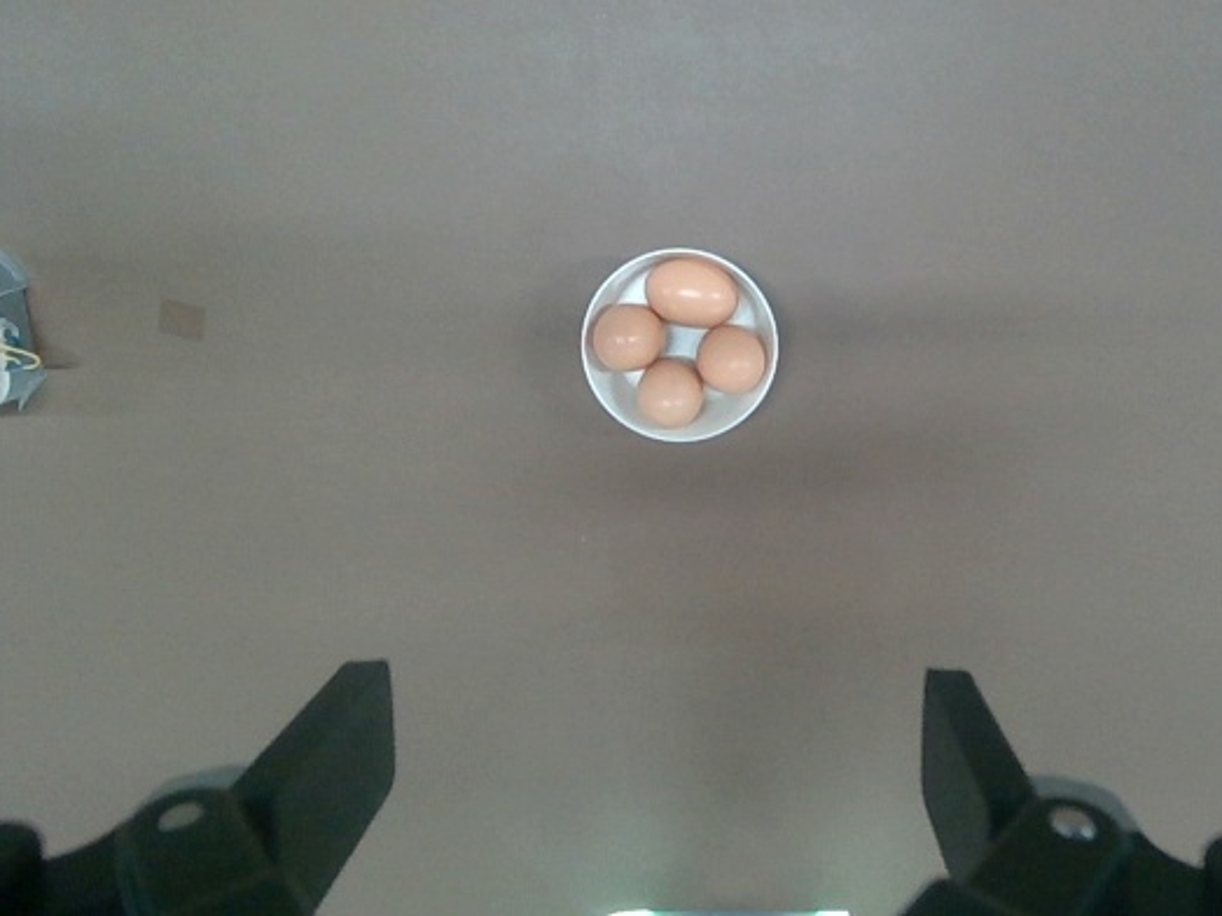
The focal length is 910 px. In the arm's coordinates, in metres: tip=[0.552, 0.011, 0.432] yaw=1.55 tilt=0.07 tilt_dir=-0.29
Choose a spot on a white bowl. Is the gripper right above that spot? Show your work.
White bowl: pixel (723, 412)
Going straight down, the gripper lands at: (714, 333)
Gap right in the image ≈ 0.005 m
Gap up in the image ≈ -0.049 m
Image right, in the arm's axes = (cos(yaw), sin(yaw)) = (cos(1.55), sin(1.55)) = (0.021, 1.000)
Image up, in the arm's axes = (-sin(yaw), cos(yaw)) = (-1.000, 0.021)
Move = gap right * image right + gap up * image up = 0.005 * (0.021, 1.000) + (-0.049) * (-1.000, 0.021) = (0.049, 0.004) m
Target = tip + move = (0.552, 0.011) + (0.049, 0.004) = (0.601, 0.015) m
Length of the move = sqrt(0.049^2 + 0.004^2) = 0.049 m
Lined up (within 0.02 m)? 0.049 >= 0.02, so no
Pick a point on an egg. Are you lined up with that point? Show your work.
Egg: pixel (690, 290)
Going straight down, the gripper lands at: (714, 333)
Gap right in the image ≈ -0.014 m
Gap up in the image ≈ 0.028 m
Image right, in the arm's axes = (cos(yaw), sin(yaw)) = (cos(1.55), sin(1.55)) = (0.021, 1.000)
Image up, in the arm's axes = (-sin(yaw), cos(yaw)) = (-1.000, 0.021)
Move = gap right * image right + gap up * image up = -0.014 * (0.021, 1.000) + 0.028 * (-1.000, 0.021) = (-0.028, -0.013) m
Target = tip + move = (0.552, 0.011) + (-0.028, -0.013) = (0.524, -0.002) m
Length of the move = sqrt((-0.028)^2 + (-0.013)^2) = 0.031 m
Lined up (within 0.02 m)? 0.031 >= 0.02, so no
